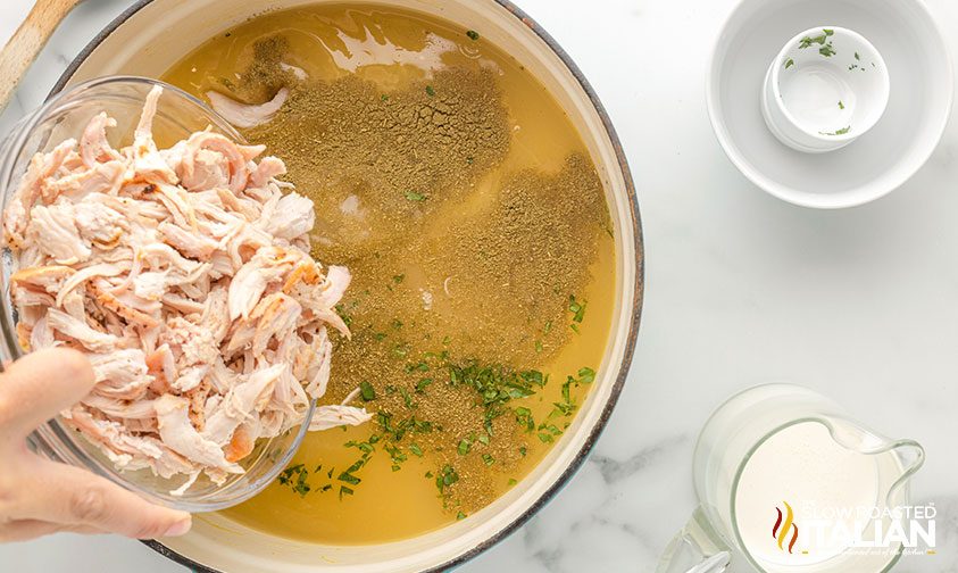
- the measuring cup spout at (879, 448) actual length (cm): 4.9
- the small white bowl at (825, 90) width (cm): 6.5
